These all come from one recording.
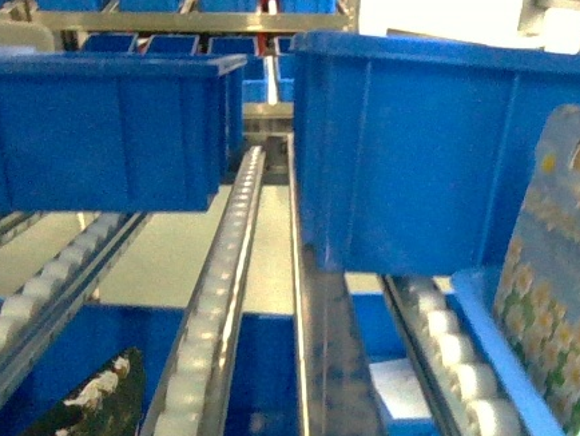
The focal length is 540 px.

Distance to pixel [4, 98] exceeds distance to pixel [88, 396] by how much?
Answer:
513 mm
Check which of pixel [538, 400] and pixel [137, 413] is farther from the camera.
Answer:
pixel [538, 400]
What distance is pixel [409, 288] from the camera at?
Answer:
451 mm
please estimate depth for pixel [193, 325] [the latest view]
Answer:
398 mm
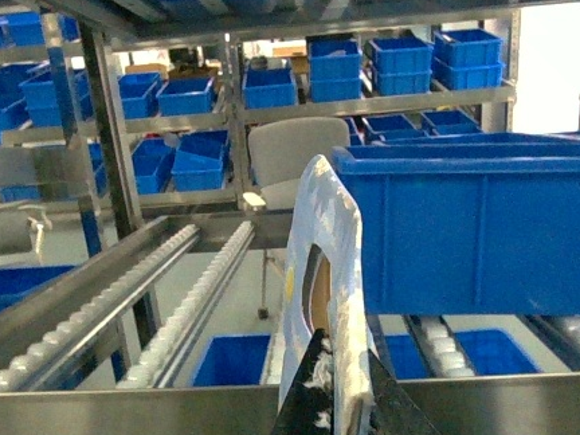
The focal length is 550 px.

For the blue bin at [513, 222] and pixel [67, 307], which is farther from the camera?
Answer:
pixel [67, 307]
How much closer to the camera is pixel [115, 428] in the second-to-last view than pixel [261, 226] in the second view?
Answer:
1262 mm
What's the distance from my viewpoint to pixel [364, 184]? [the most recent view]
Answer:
586 mm
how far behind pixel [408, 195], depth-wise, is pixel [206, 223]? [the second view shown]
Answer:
801 mm
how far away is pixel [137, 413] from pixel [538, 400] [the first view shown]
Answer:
217 mm
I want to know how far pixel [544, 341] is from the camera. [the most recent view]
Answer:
655 mm
